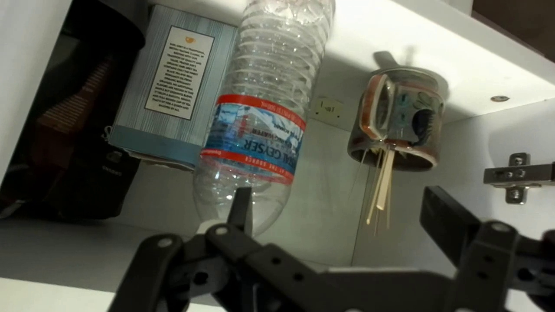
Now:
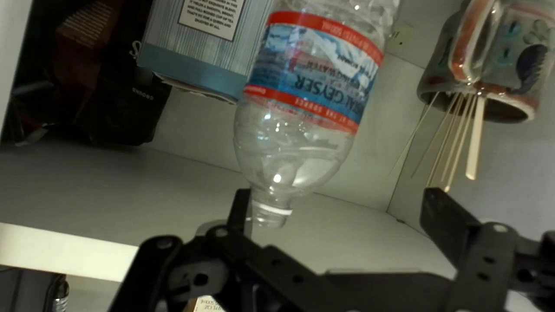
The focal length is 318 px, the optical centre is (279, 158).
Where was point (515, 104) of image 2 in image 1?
[417, 154]
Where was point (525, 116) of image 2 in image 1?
[431, 163]
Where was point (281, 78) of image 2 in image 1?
[232, 142]
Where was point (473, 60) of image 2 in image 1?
[378, 123]
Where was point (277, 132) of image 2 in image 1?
[229, 183]
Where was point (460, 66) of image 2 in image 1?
[368, 128]
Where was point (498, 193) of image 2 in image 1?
hidden
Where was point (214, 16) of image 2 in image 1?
[174, 102]
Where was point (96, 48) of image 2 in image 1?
[71, 133]
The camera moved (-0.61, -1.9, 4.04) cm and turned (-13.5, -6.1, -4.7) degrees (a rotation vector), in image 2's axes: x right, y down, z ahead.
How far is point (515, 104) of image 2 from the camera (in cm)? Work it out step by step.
Same point in image 1: (417, 154)
Lens distortion: small
With the camera's turn undone = (417, 154) rotated by (13.5, 6.1, 4.7) degrees = (467, 89)
Parallax in x = 467 - 515 = -48 px
Pixels from centre = 467 - 279 = 188 px
Depth = (focal length * move right - pixels from centre * move ahead) / parallax = (318 * (-0.61) - 188 * 4.04) / (-48) = (-193.98 - 759.52) / (-48) = -953.5 / (-48) = 19.9 cm
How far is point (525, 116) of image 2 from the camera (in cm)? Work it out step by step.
Same point in image 1: (431, 163)
Lens distortion: small
With the camera's turn undone = (431, 163) rotated by (13.5, 6.1, 4.7) degrees = (481, 100)
Parallax in x = 481 - 525 = -44 px
Pixels from centre = 481 - 279 = 202 px
Depth = (focal length * move right - pixels from centre * move ahead) / parallax = (318 * (-0.61) - 202 * 4.04) / (-44) = (-193.98 - 816.08) / (-44) = -1010.06 / (-44) = 23.0 cm
